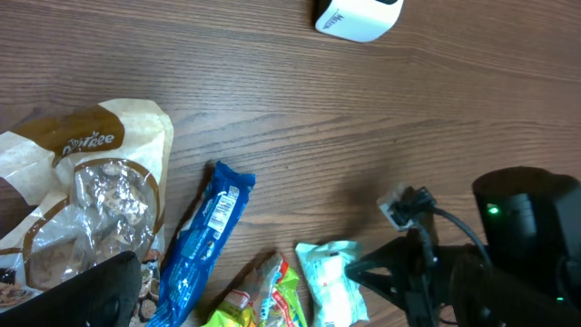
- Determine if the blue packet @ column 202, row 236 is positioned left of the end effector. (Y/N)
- Y
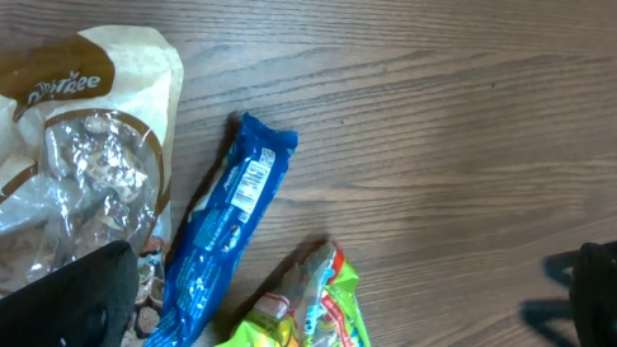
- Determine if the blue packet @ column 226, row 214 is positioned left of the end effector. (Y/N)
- Y
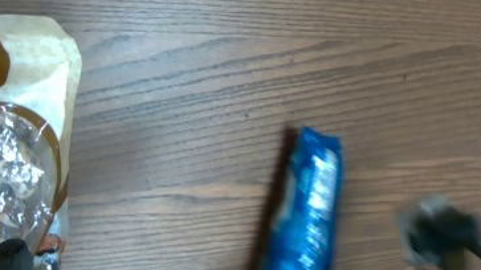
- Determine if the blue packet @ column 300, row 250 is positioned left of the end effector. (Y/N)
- N
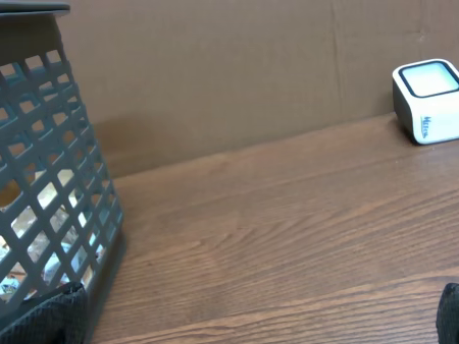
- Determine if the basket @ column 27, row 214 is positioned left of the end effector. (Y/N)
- Y
